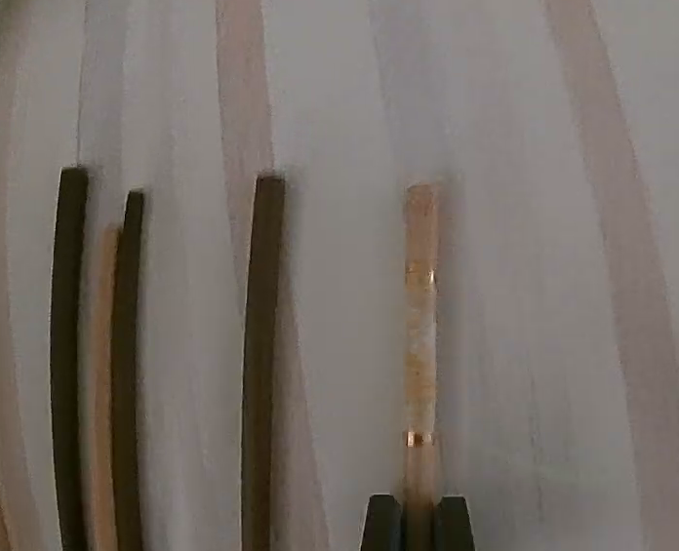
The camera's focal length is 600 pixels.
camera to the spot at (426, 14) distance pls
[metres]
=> 0.129 m
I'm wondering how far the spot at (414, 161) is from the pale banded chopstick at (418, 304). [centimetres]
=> 3.1 cm
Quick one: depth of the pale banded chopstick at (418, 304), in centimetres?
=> 11.8 cm
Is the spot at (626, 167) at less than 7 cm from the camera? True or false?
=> False
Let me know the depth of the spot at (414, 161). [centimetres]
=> 12.5 cm
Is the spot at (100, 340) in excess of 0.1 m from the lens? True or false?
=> True
